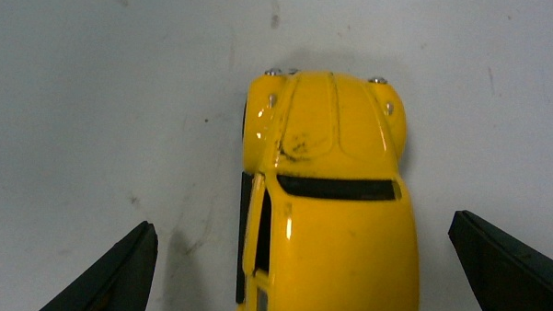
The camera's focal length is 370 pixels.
**Current distance from fingertips to the toy at x=327, y=281 in mm? Number only.**
24

